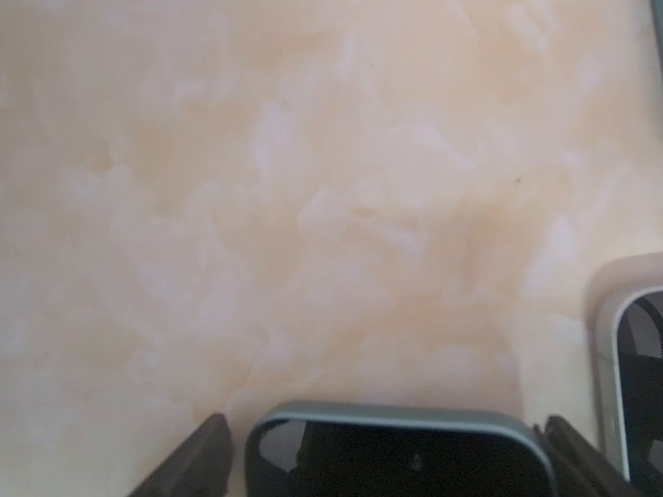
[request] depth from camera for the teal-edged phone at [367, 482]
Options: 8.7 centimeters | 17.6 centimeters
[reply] 8.7 centimeters
